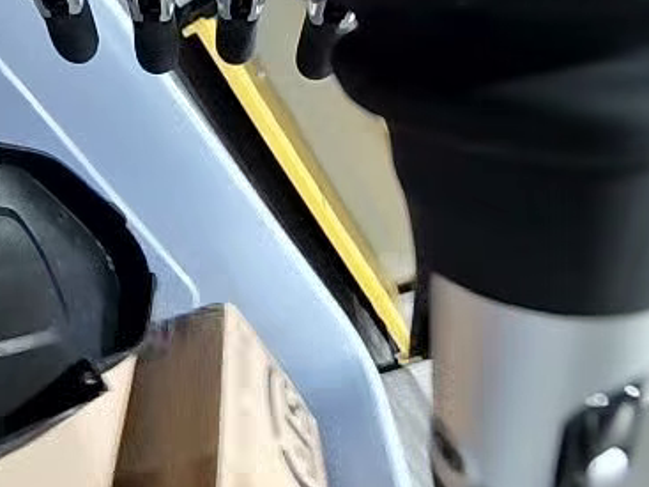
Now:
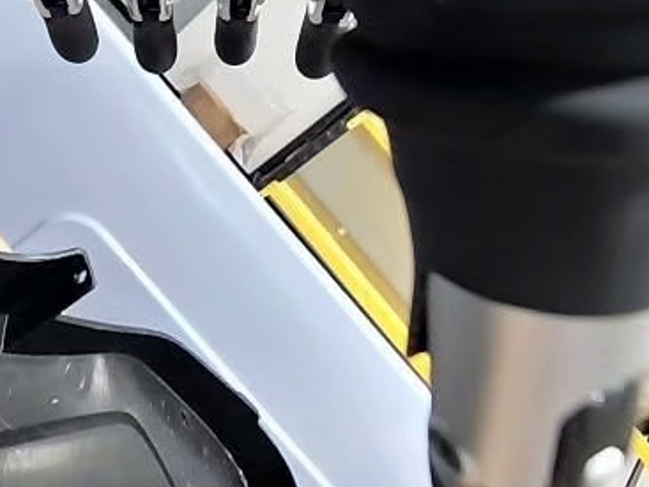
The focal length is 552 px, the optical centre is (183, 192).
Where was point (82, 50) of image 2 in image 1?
on the gripper
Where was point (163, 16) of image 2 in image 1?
on the gripper
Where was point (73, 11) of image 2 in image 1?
on the gripper
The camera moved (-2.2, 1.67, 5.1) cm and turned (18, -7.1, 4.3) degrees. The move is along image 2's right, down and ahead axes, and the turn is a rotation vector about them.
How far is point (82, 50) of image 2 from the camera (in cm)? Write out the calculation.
Match in image 1: it moves with the camera, so can't triangulate
Depth by eye ≈ 18.0 cm
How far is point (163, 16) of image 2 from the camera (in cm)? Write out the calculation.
Match in image 1: it moves with the camera, so can't triangulate
Depth by eye ≈ 18.7 cm
